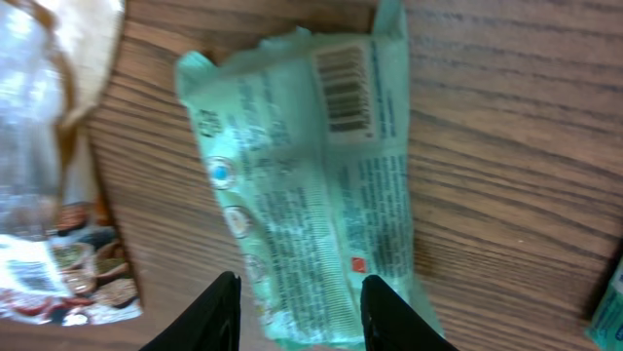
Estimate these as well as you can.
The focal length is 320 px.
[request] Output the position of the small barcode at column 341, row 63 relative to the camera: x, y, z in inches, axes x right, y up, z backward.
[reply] [0.4, 1.3, -3.7]
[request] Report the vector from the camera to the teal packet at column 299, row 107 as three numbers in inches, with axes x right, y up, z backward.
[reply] [-0.1, 0.8, -3.9]
